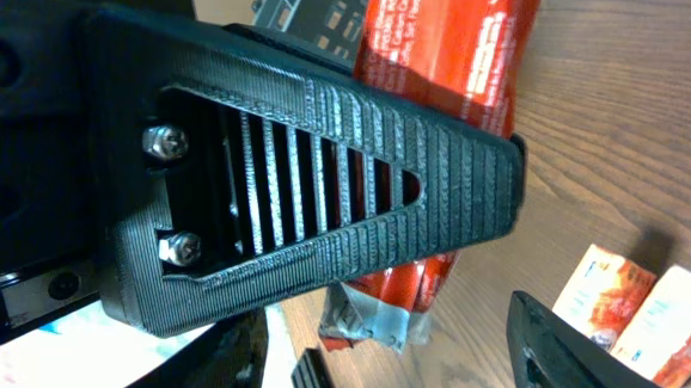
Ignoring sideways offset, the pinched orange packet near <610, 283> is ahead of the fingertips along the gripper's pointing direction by 139 mm.
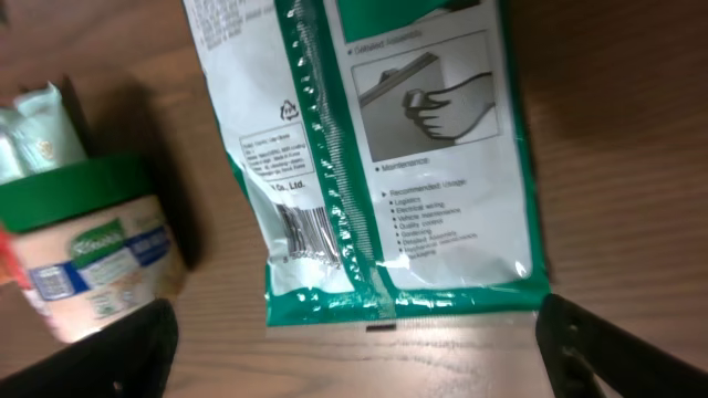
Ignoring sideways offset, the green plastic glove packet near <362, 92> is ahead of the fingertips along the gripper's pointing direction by 77 mm.
